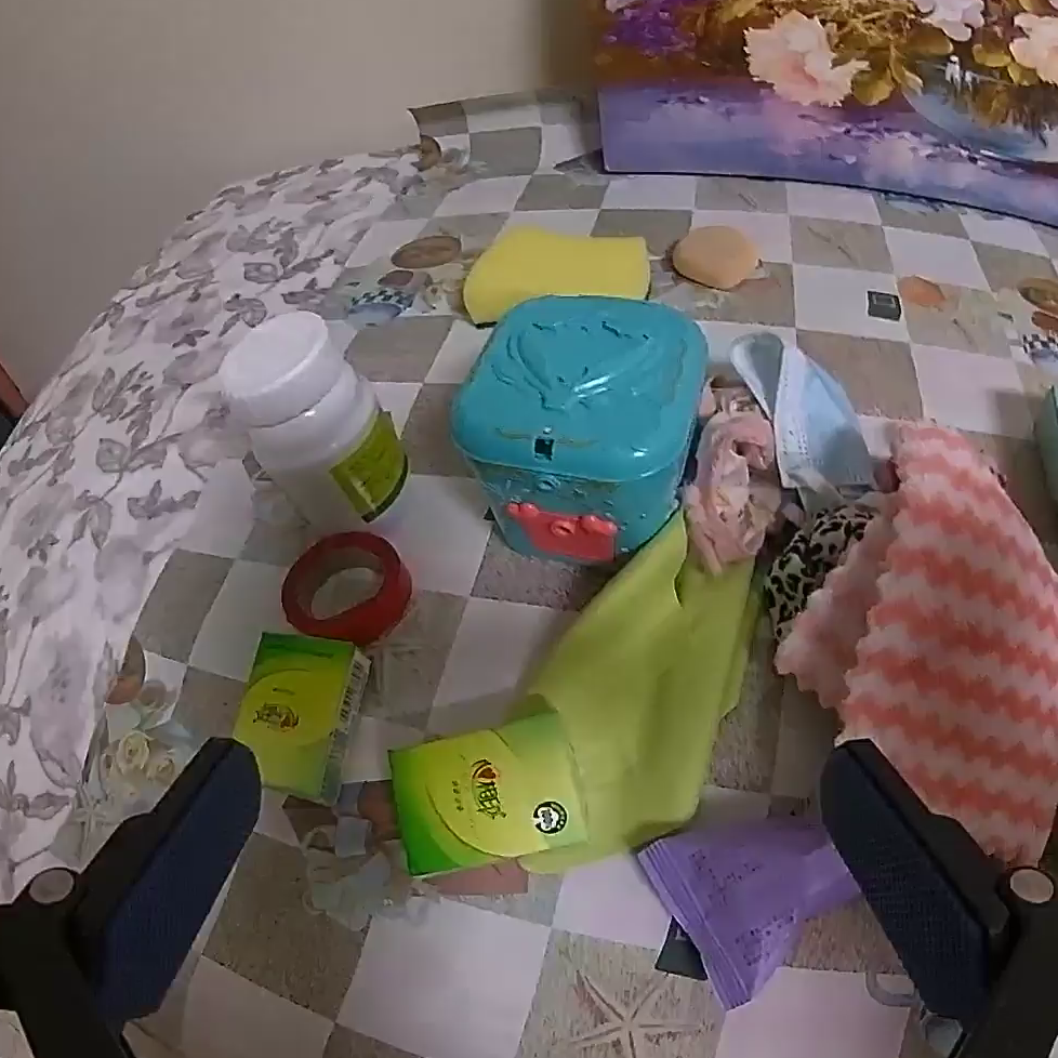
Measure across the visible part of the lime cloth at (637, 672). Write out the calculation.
Real span ≈ 12.6 cm
Opposite edges: (564, 870), (687, 541)
Span in pixels = √((687 - 564)² + (870 - 541)²) = 351 px
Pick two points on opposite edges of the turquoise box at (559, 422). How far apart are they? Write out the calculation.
Real span ≈ 8.0 cm
Opposite edges: (455, 401), (690, 449)
Span in pixels = √((690 - 455)² + (449 - 401)²) = 240 px
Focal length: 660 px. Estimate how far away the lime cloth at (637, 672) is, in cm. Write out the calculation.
Depth = focal length × real span / span in pixels = 660 × 12.6 / 351 = 23.7 cm
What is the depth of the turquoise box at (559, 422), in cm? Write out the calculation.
Depth = focal length × real span / span in pixels = 660 × 8.0 / 240 = 22.0 cm
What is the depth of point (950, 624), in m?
0.180
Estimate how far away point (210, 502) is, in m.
0.345
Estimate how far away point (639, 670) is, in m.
0.245
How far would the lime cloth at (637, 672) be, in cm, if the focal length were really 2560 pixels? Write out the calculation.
Depth = focal length × real span / span in pixels = 2560 × 12.6 / 351 = 91.9 cm
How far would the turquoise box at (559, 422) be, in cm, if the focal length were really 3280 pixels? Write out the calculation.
Depth = focal length × real span / span in pixels = 3280 × 8.0 / 240 = 109.3 cm
